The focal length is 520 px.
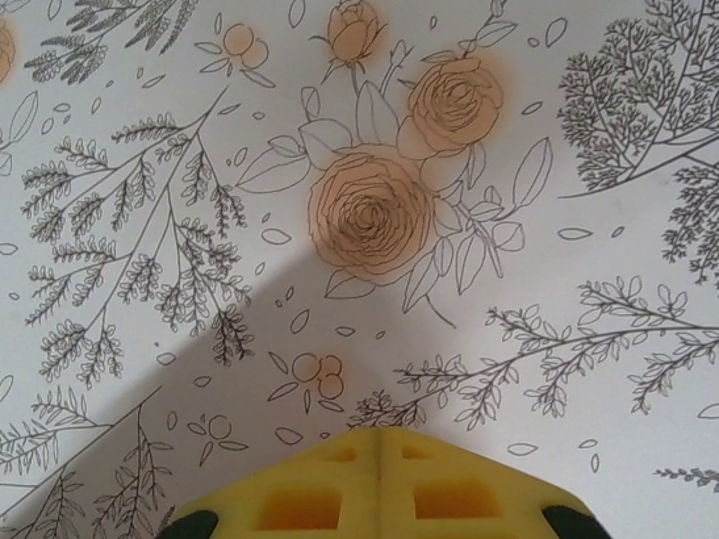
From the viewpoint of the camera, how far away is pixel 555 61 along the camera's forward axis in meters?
0.14

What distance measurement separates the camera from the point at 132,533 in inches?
7.07

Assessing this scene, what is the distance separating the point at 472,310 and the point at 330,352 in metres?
0.04

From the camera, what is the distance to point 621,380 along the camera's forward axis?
0.458 ft

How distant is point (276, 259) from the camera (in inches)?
6.44

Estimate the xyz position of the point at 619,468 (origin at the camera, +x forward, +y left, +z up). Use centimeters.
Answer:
(14.0, -7.2, -5.5)

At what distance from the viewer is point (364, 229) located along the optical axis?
0.16m

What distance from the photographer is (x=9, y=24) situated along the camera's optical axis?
0.614ft

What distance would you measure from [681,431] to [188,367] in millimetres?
148

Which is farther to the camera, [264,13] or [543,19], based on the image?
[264,13]

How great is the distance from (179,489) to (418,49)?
0.16 metres

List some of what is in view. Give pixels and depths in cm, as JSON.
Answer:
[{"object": "floral tablecloth", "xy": [368, 203], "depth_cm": 15.6}]

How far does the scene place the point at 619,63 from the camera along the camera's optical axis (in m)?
0.14

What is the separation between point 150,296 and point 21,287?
0.05 m

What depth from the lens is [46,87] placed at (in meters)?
0.18

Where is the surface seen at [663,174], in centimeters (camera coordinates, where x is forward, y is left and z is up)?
(13.5, -8.2, 2.6)

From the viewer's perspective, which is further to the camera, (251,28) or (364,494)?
(251,28)
